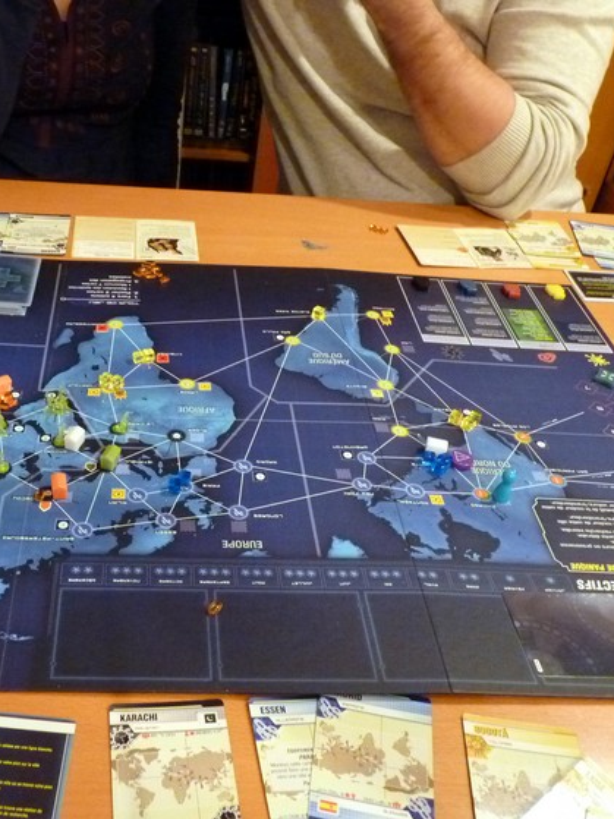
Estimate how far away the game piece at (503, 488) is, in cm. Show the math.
Endpoints: (510, 467), (497, 504)
Actual size ≈ 2.8 cm
Apparent size = √((510 - 497)² + (504 - 467)²) = 39 px
Focal length ≈ 860 px
Distance from the camera = focal length · actual size / apparent size = 860 · 2.8 / 39 = 61.7 cm
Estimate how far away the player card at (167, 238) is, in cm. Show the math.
Endpoints: (134, 239), (197, 241)
Actual size ≈ 6.5 cm
Apparent size = √((197 - 134)² + (241 - 239)²) = 63 px
Distance from the camera = focal length · actual size / apparent size = 860 · 6.5 / 63 = 88.7 cm
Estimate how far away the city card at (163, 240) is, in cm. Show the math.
Endpoints: (134, 239), (197, 241)
Actual size ≈ 6.5 cm
Apparent size = √((197 - 134)² + (241 - 239)²) = 63 px
Distance from the camera = focal length · actual size / apparent size = 860 · 6.5 / 63 = 88.7 cm
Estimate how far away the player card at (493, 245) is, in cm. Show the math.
Endpoints: (456, 231), (531, 267)
Actual size ≈ 9.0 cm
Apparent size = √((531 - 456)² + (267 - 231)²) = 83 px
Distance from the camera = focal length · actual size / apparent size = 860 · 9.0 / 83 = 93.3 cm
